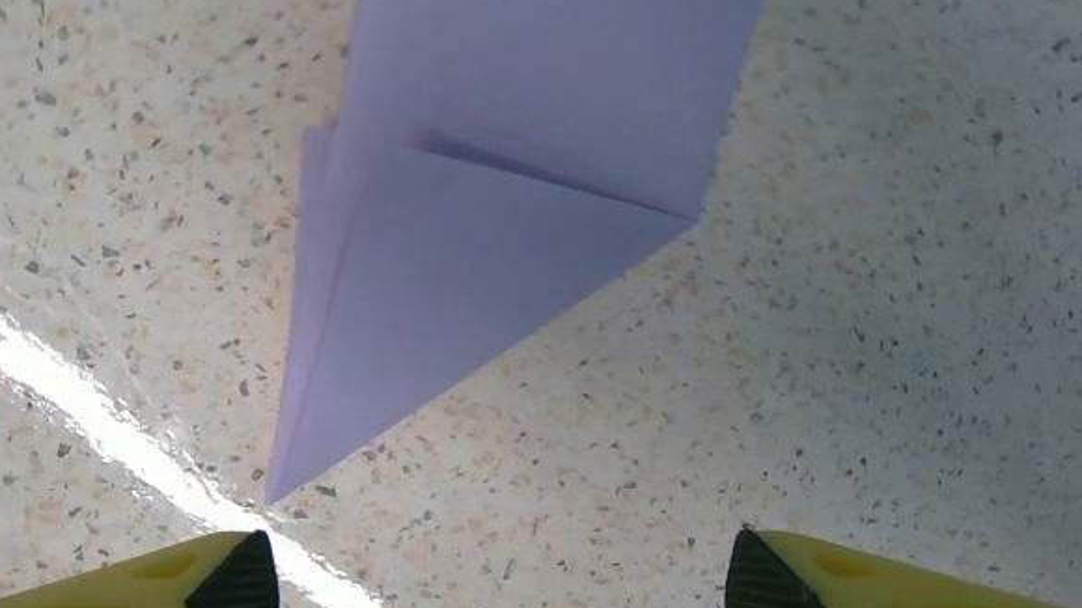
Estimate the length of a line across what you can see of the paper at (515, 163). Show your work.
True size ≈ 9.6 cm
Edges: (338, 110), (694, 217)
Size in pixels = √((694 − 338)² + (217 − 110)²) = 372 px
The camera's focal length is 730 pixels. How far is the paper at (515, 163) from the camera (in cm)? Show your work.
Distance from the camera = focal length × true size ÷ size in pixels = 730 × 9.6 ÷ 372 = 18.8 cm
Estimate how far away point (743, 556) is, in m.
0.089
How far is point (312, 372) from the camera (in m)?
0.186
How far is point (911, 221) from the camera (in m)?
0.206
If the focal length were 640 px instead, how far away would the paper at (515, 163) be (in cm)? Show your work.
Distance from the camera = focal length × true size ÷ size in pixels = 640 × 9.6 ÷ 372 = 16.5 cm
